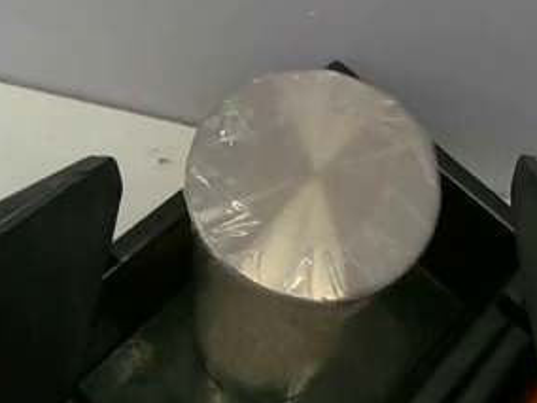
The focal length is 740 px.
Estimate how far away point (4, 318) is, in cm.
10.4
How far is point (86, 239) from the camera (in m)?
0.135
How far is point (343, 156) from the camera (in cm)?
19.3
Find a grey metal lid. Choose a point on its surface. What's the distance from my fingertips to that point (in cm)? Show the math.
Where the fingertips would meet: pixel (313, 179), depth ≈ 14.9 cm
Grey metal lid: pixel (312, 184), depth ≈ 18.7 cm
Forward = object depth - fingertip depth = 18.7 - 14.9 = 3.8 cm
Right of the fingertips ≈ -0.2 cm
Down from the fingertips ≈ 0.6 cm
Distance = sqrt(forward^2 + right^2 + down^2) = sqrt(3.8^2 + (-0.2)^2 + 0.6^2) = 3.9 cm
